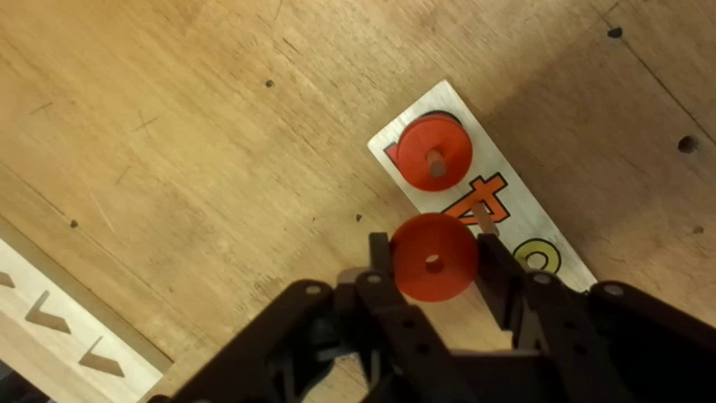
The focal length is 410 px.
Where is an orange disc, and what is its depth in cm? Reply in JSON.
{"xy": [433, 244], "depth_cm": 16.1}
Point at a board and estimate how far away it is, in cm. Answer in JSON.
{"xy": [490, 186], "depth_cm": 23.1}
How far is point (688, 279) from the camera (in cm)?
23.4
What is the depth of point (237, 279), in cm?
27.5
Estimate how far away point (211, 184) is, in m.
0.256
